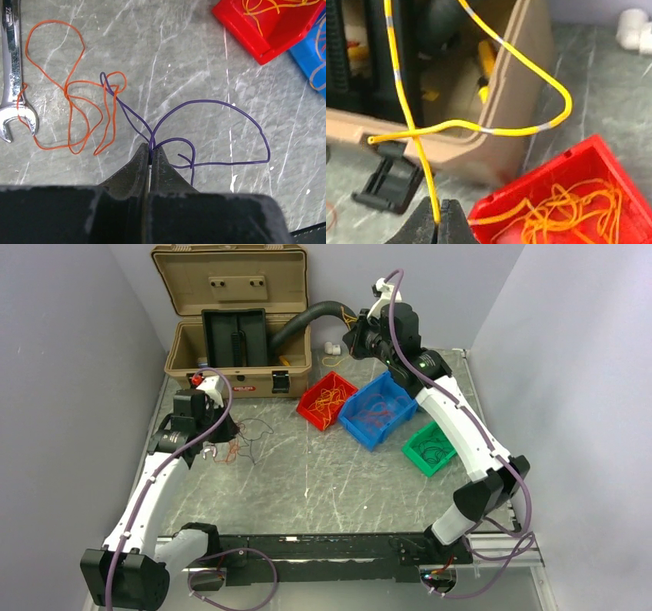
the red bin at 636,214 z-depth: 445 mm.
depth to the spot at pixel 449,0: 501 mm.
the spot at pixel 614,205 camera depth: 491 mm.
